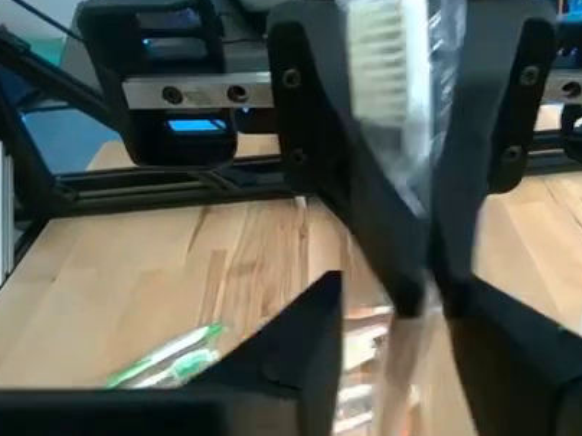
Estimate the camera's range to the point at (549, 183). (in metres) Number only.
0.523
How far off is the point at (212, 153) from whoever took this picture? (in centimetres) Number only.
16.9
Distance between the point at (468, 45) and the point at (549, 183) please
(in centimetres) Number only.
49.5
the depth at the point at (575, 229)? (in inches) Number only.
18.1
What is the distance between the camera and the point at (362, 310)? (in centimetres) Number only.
42.2
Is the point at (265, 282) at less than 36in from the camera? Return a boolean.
True
